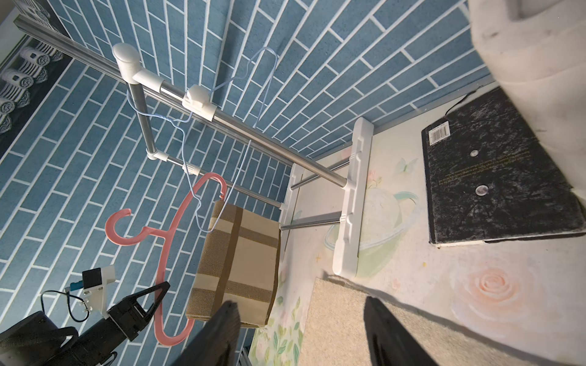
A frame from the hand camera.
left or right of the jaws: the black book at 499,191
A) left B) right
B) right
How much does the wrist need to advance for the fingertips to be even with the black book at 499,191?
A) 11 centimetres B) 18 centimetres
B) 18 centimetres
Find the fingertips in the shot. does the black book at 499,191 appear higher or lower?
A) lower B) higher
B) higher
